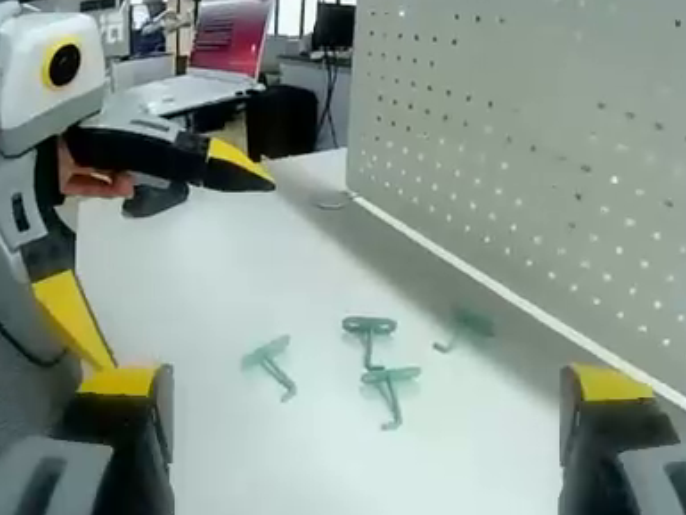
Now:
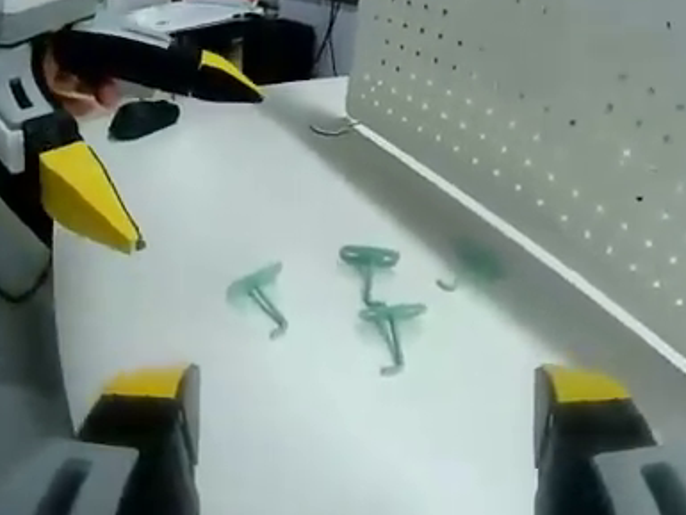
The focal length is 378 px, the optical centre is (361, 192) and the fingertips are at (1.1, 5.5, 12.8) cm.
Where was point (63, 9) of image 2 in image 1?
[62, 115]
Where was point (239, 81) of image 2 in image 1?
[246, 169]
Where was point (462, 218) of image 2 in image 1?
[456, 282]
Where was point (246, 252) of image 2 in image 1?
[255, 326]
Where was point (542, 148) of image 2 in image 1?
[527, 212]
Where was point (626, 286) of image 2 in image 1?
[615, 333]
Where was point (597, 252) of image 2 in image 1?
[585, 303]
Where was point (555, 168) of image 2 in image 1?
[540, 231]
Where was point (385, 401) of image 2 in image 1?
[386, 454]
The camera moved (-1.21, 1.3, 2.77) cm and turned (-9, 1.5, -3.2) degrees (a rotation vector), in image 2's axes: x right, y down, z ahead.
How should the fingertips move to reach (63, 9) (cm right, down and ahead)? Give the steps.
Match in image 1: (62, 115)
Lens distortion: too large to triangulate
Depth ≈ 13.4 cm
Right of the camera ≈ -15.7 cm
Down from the camera ≈ -9.7 cm
Offset = (right, down, depth) − fingertips = (-15.7, -9.7, 13.4) − (1.1, 5.5, 12.8) = (-16.8, -15.2, 0.6) cm
Between the fingers? no
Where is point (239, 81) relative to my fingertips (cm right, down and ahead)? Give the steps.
Match in image 1: (246, 169)
Lens distortion: too large to triangulate
Depth ≈ 21.7 cm
Right of the camera ≈ -7.5 cm
Down from the camera ≈ -6.9 cm
Offset = (right, down, depth) − fingertips = (-7.5, -6.9, 21.7) − (1.1, 5.5, 12.8) = (-8.6, -12.4, 8.9) cm
Between the fingers? no
